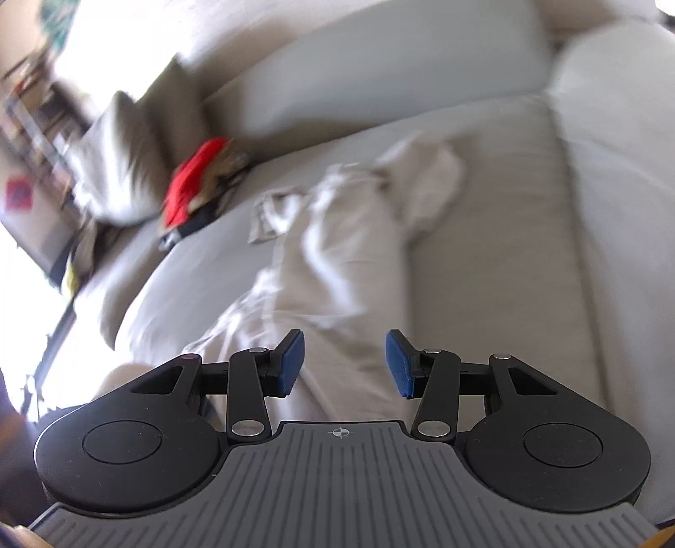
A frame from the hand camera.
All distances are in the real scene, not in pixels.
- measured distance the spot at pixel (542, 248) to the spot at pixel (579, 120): 21 cm.
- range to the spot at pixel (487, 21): 38 cm.
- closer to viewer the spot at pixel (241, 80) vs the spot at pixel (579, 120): The spot at pixel (579, 120).
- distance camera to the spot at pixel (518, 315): 22 cm.
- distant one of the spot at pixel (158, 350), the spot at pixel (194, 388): The spot at pixel (158, 350).
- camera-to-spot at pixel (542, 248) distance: 24 cm.
